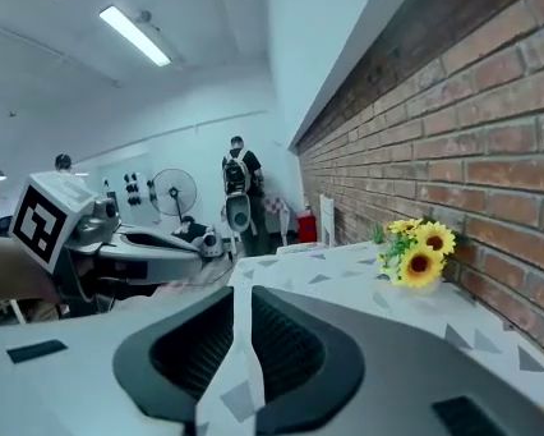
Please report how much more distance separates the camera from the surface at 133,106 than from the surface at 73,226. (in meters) 2.55 meters, approximately.
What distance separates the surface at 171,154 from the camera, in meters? It's about 2.91 meters away.
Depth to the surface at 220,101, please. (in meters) That's 2.70 meters.
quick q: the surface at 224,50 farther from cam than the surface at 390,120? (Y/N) Y
